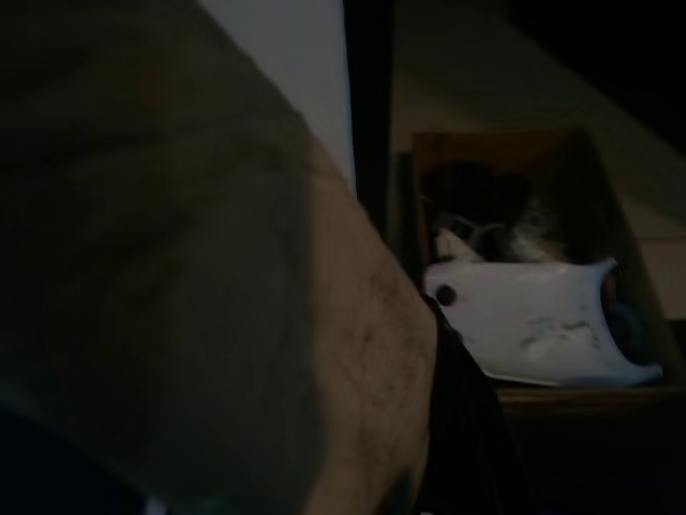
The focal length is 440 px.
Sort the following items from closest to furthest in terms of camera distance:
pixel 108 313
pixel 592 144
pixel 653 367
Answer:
pixel 108 313, pixel 653 367, pixel 592 144

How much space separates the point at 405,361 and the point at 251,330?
2.5 cm

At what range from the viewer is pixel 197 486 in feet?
0.193

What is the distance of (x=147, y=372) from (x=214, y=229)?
22mm

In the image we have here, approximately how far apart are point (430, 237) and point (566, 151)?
0.293 metres

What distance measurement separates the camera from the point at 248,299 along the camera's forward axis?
65mm

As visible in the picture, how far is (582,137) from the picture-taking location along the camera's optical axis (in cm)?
73.5

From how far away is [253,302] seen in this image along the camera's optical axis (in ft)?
0.216

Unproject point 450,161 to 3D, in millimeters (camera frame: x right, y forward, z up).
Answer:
(196, 791, 170)

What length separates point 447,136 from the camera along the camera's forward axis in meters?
0.756

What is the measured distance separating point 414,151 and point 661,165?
555 mm

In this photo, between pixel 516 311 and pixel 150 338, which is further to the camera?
pixel 516 311

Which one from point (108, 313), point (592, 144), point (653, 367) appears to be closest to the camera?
point (108, 313)

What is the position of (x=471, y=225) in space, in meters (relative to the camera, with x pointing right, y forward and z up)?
(0.215, 0.730, 0.049)

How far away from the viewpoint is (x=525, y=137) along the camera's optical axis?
758 mm

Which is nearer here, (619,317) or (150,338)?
(150,338)

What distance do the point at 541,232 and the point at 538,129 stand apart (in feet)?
0.585

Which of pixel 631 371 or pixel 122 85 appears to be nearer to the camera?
pixel 122 85

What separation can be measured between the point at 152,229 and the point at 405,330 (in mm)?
41

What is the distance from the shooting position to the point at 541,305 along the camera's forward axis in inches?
23.77

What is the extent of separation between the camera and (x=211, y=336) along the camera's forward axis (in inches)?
2.40

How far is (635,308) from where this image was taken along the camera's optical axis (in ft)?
1.924

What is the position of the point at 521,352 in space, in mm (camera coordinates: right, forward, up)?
(232, 564, -126)
